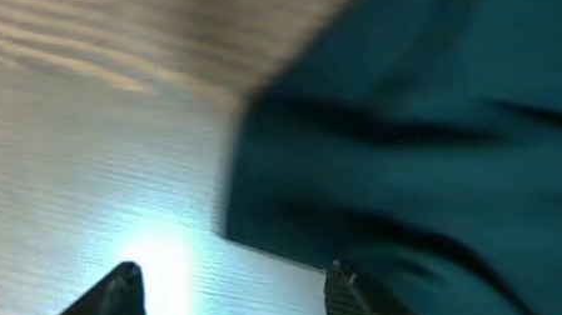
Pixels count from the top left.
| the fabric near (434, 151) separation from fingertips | 20.2 cm |
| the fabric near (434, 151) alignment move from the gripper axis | right 12.5 cm, down 4.7 cm |
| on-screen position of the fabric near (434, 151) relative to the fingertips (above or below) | above |
